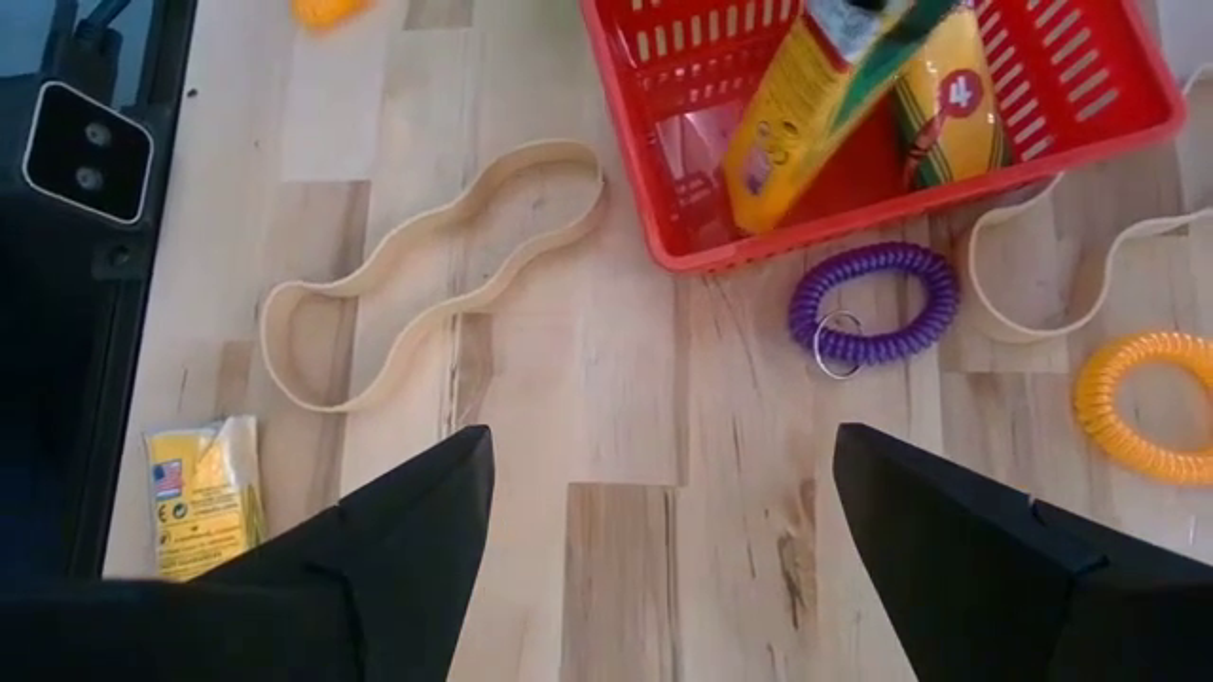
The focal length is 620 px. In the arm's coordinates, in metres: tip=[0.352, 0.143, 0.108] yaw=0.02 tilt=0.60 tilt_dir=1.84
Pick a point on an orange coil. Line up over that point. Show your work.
Orange coil: pixel (1177, 466)
Where the gripper would land: (702, 462)
Offset right in the picture: about 0.152 m
Offset up in the picture: about -0.002 m
Picture right, in the arm's axes = (cos(yaw), sin(yaw)) = (cos(0.02), sin(0.02)) = (1.000, 0.020)
Picture up, in the arm's axes = (-sin(yaw), cos(yaw)) = (-0.020, 1.000)
Move = offset right * picture right + offset up * picture up = 0.152 * (1.000, 0.020) + (-0.002) * (-0.020, 1.000) = (0.152, 0.001) m
New position = tip + move = (0.352, 0.143) + (0.152, 0.001) = (0.504, 0.144) m
Distance to move = sqrt(0.152^2 + 0.001^2) = 0.152 m
Lined up before moving (within 0.02 m)? 0.152 >= 0.02, so no
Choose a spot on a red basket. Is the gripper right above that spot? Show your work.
Red basket: pixel (685, 50)
Where the gripper would land: (702, 462)
Offset right in the picture: about -0.003 m
Offset up in the picture: about 0.159 m
Picture right, in the arm's axes = (cos(yaw), sin(yaw)) = (cos(0.02), sin(0.02)) = (1.000, 0.020)
Picture up, in the arm's axes = (-sin(yaw), cos(yaw)) = (-0.020, 1.000)
Move = offset right * picture right + offset up * picture up = -0.003 * (1.000, 0.020) + 0.159 * (-0.020, 1.000) = (-0.006, 0.159) m
New position = tip + move = (0.352, 0.143) + (-0.006, 0.159) = (0.346, 0.302) m
Distance to move = sqrt((-0.006)^2 + 0.159^2) = 0.159 m
Lined up (within 0.02 m)? 0.159 >= 0.02, so no
